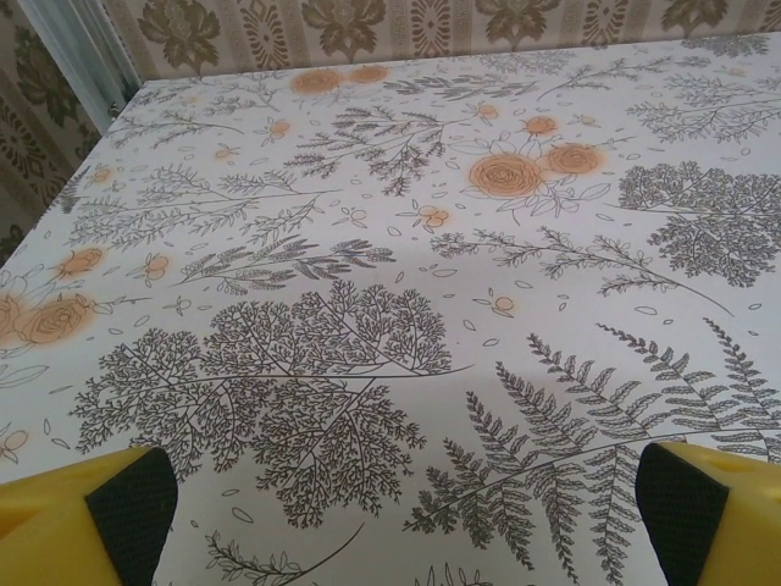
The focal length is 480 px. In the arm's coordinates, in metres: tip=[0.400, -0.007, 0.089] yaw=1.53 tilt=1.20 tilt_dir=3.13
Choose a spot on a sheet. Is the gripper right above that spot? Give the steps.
Sheet: pixel (405, 302)
Spot straight below the gripper: (422, 562)
Error right in the image ≈ -0.003 m
Error up in the image ≈ 0.105 m
Image right, in the arm's axes = (cos(yaw), sin(yaw)) = (cos(1.53), sin(1.53)) = (0.041, 0.999)
Image up, in the arm's axes = (-sin(yaw), cos(yaw)) = (-0.999, 0.041)
Move = error right × image right + error up × image up = -0.003 × (0.041, 0.999) + 0.105 × (-0.999, 0.041) = (-0.105, 0.001) m
New position = tip + move = (0.400, -0.007) + (-0.105, 0.001) = (0.295, -0.006) m
Length of the move = √((-0.105)² + 0.001²) = 0.105 m
Lined up (within 0.02 m)? 0.105 ≥ 0.02, so no
